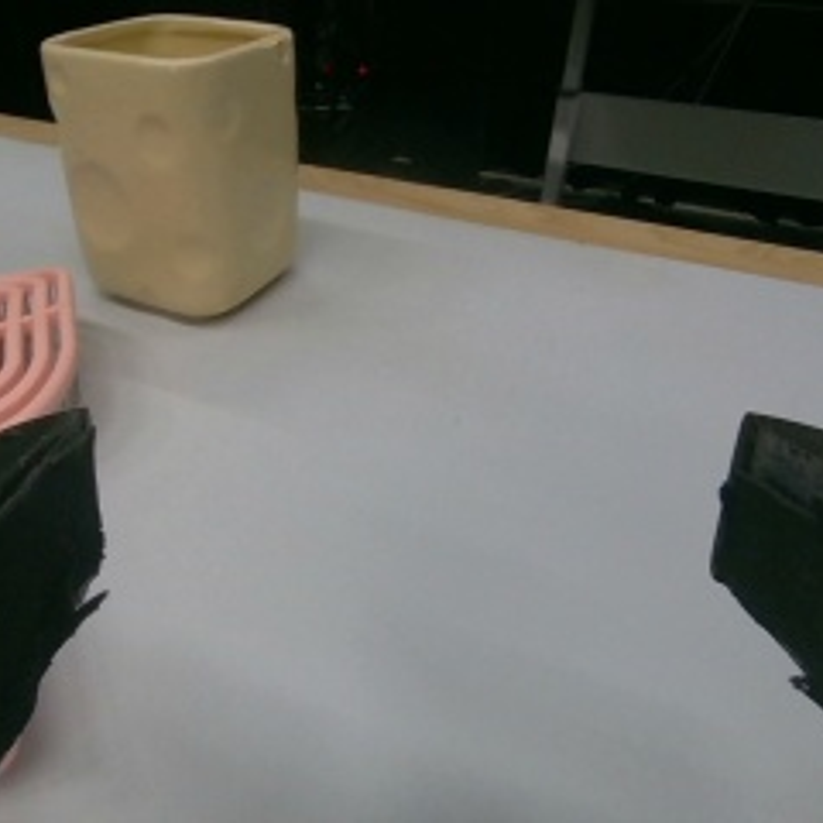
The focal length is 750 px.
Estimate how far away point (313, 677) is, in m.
0.192
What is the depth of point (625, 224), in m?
0.474
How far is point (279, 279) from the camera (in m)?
0.366
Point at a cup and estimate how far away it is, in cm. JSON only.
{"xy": [169, 84], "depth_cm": 26.6}
